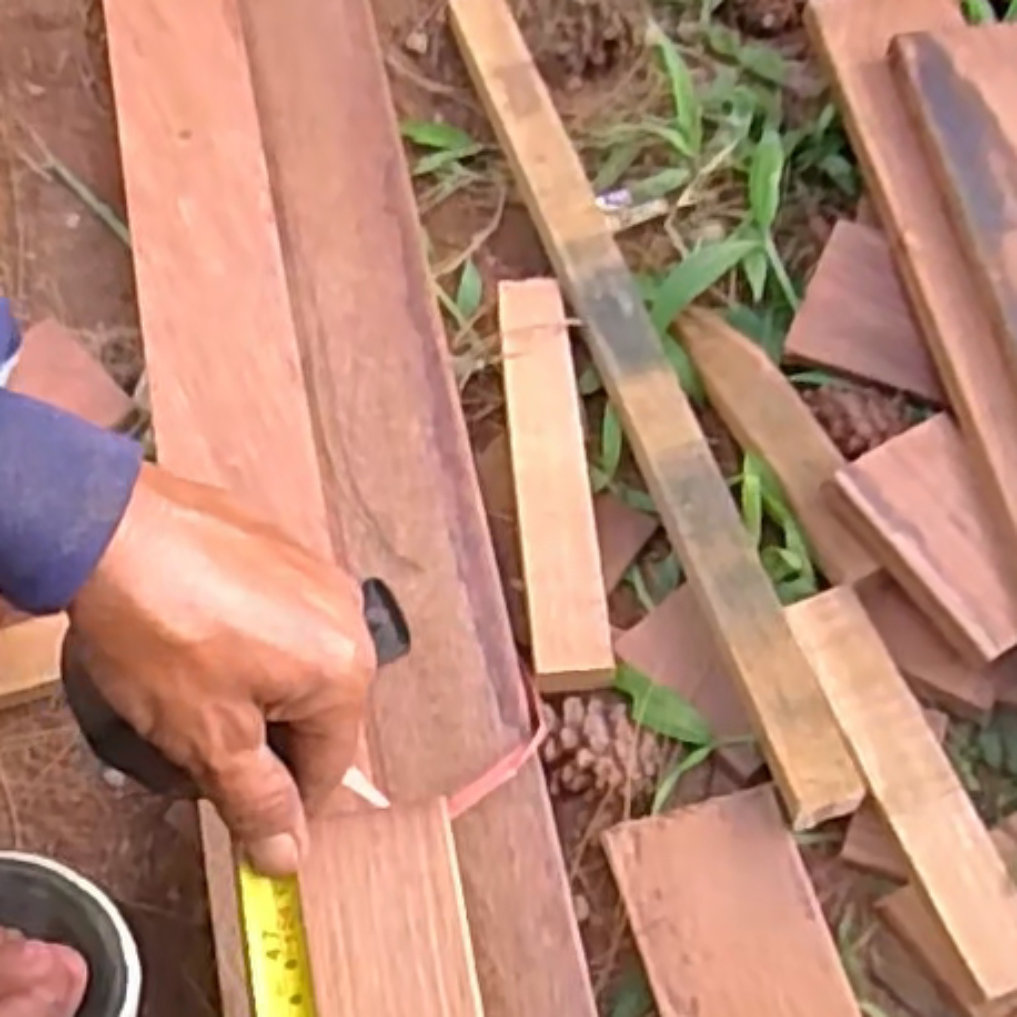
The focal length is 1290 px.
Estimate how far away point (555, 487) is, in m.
0.524
